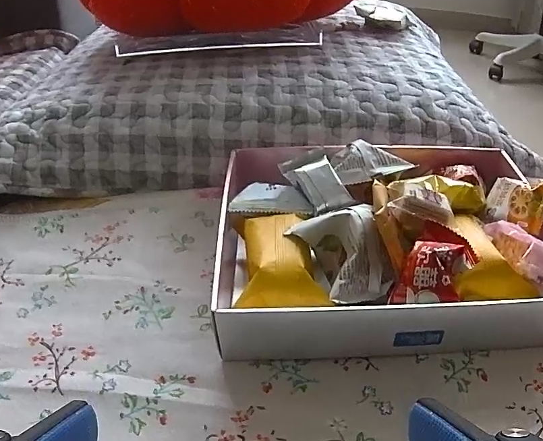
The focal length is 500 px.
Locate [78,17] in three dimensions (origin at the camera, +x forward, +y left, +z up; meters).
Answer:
(0.769, 0.322, 0.356)

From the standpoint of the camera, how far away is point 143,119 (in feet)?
1.499

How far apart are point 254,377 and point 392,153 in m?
0.239

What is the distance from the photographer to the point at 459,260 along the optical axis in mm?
296

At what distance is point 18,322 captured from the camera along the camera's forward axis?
0.331 metres

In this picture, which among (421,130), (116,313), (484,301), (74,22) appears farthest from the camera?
(74,22)

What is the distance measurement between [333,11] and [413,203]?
0.340 meters

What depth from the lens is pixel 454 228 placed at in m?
0.341

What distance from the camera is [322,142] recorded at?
1.494 feet

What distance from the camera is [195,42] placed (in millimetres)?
545

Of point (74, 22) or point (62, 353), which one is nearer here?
point (62, 353)

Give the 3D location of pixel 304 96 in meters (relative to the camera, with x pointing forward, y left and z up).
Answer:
(0.470, -0.032, 0.119)

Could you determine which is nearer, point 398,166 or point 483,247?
point 483,247

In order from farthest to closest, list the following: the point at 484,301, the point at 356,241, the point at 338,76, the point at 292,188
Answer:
the point at 338,76
the point at 292,188
the point at 356,241
the point at 484,301

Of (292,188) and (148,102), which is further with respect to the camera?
(148,102)

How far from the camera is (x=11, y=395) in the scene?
0.280m

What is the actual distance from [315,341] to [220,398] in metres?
0.067

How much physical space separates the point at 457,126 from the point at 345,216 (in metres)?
0.215

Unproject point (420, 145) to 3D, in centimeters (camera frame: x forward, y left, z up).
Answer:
(45.4, -13.9, 7.2)

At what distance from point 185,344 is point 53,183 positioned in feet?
0.756

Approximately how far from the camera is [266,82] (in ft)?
1.591

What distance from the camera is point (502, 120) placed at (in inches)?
54.13

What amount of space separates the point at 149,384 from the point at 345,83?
0.341m
